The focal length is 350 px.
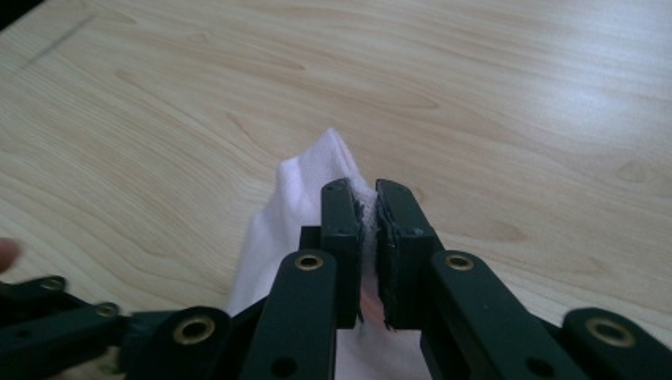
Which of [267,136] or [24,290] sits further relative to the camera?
[267,136]

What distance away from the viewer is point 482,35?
9.38 inches

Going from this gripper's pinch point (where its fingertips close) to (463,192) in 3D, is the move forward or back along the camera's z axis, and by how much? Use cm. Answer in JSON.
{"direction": "forward", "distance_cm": 6.8}

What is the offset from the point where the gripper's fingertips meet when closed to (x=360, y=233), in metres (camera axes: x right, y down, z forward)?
(-0.003, 0.004, -0.029)

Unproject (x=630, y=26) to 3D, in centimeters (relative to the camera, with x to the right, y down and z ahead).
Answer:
(19.3, -10.7, 22.5)

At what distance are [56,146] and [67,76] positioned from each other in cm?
7.7

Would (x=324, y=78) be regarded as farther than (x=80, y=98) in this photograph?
No

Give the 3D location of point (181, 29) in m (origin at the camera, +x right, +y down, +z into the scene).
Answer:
(-0.131, -0.136, 0.290)

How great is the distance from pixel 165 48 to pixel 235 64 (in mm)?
71

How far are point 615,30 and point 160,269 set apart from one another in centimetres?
31.5

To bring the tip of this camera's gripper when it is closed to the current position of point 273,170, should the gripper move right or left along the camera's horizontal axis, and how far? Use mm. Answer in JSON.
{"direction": "left", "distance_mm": 45}

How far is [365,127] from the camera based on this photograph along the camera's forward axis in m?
0.211

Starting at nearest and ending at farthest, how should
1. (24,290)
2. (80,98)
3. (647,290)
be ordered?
1. (24,290)
2. (647,290)
3. (80,98)

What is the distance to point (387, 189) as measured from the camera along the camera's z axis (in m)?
0.098

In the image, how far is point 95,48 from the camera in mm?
294

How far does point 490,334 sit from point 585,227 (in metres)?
0.148

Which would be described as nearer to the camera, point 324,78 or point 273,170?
point 273,170

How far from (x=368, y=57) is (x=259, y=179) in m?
0.117

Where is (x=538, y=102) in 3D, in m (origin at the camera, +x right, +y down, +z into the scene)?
(0.121, -0.052, 0.204)

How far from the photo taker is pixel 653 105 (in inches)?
7.56

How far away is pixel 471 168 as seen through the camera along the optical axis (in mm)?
187

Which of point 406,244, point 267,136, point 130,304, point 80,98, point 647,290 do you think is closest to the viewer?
point 406,244

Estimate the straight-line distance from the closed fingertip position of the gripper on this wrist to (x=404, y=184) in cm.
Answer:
8.1

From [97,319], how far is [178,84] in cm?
20.5

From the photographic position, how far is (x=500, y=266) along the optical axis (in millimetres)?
159

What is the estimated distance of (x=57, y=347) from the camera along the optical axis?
0.084 meters

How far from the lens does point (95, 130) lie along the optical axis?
243mm
